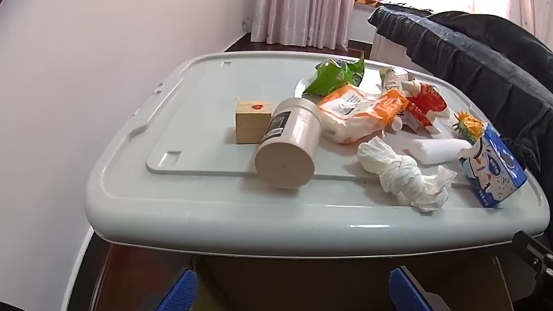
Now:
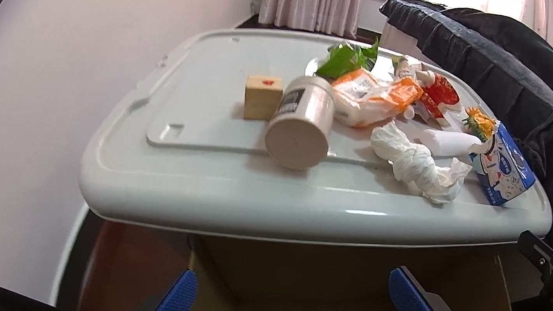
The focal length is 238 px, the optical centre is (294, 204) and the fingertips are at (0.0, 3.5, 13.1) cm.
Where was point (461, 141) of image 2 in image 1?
[450, 148]
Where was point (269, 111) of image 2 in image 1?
[259, 134]
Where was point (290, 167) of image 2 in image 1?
[281, 187]
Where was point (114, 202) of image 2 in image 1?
[119, 227]
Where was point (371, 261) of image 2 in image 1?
[369, 271]
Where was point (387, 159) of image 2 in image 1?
[374, 172]
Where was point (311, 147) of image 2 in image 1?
[298, 168]
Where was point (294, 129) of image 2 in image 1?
[280, 152]
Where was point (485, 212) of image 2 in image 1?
[476, 215]
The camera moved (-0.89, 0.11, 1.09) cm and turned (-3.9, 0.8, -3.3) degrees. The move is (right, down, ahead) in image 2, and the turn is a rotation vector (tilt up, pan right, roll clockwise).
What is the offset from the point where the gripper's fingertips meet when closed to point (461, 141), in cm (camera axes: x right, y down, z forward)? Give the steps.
Same point in image 1: (450, 148)
Lens distortion: too large to triangulate
Depth ≈ 22.9 cm
Right of the camera ≈ 20.3 cm
Down from the camera ≈ -7.7 cm
Offset = (right, down, depth) - fingertips = (20.3, -7.7, 22.9) - (0.0, 3.5, 13.1) = (20.3, -11.2, 9.8) cm
Between the fingers? no
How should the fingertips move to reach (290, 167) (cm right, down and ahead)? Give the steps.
Same point in image 1: (281, 187)
Lens distortion: small
With the camera's turn undone = (281, 187) rotated by (3.9, -0.8, 3.3) degrees = (279, 170)
Parallax in x = 279 - 290 = -11 px
Pixels from centre = 279 - 294 = -15 px
Depth = (focal length × move right - pixels from centre × move ahead) / parallax = (238 × (-0.89) - (-15) × 1.09) / (-11) = (-211.82 - (-16.35)) / (-11) = -195.47 / (-11) = 17.8 cm
Right of the camera = (x - centre x) × depth / focal length = (290 - 294) × 17.8 / 238 = -0.3 cm
Down from the camera = (y - centre y) × depth / focal length = (167 - 204) × 17.8 / 238 = -2.8 cm
Offset = (right, down, depth) - fingertips = (-0.3, -2.8, 17.8) - (0.0, 3.5, 13.1) = (-0.3, -6.3, 4.7) cm
Between the fingers? no
